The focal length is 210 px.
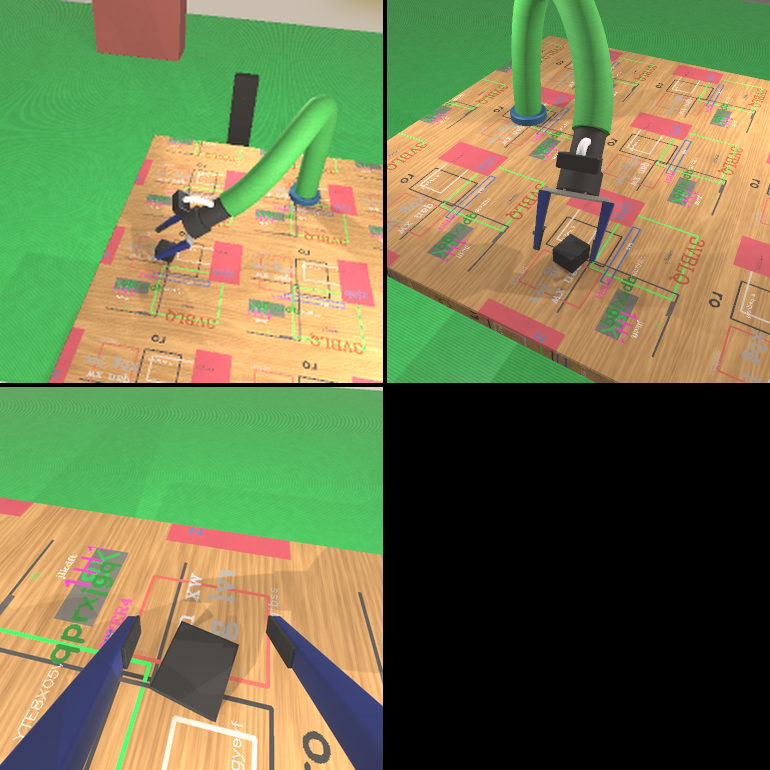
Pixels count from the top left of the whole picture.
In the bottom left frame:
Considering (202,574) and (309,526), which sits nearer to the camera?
(202,574)

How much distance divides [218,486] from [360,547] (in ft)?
3.643

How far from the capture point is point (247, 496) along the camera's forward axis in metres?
1.640

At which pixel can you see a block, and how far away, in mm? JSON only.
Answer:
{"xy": [196, 670], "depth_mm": 124}

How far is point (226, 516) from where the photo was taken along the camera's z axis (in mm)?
1504

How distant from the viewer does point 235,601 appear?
187mm

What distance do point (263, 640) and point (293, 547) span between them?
0.114 metres

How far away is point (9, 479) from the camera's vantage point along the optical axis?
174.9 cm

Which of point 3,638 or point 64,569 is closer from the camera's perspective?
point 3,638

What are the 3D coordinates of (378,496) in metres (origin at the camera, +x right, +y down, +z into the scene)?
(1.492, -0.654, 1.644)

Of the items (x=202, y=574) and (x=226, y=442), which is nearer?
(x=202, y=574)

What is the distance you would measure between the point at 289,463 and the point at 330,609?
2.202 metres

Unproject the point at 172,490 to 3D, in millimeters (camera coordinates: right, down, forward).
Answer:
(-153, -717, 1675)

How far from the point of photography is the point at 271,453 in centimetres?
201.5

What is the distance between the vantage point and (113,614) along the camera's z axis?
0.179 metres

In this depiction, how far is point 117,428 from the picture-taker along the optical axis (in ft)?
7.579

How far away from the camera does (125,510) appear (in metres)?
1.536

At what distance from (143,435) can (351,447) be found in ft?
7.070
